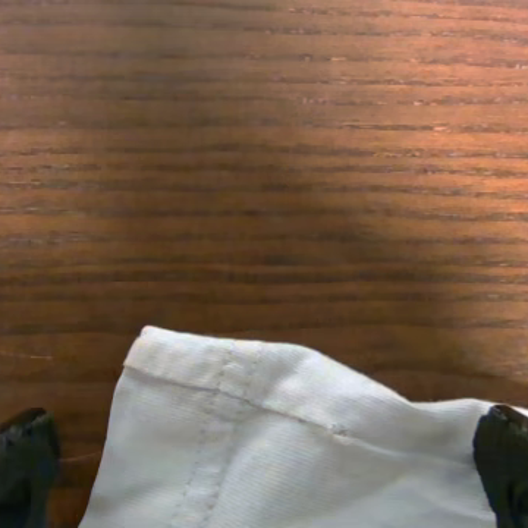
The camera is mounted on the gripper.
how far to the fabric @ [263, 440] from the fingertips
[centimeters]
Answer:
0.7 cm
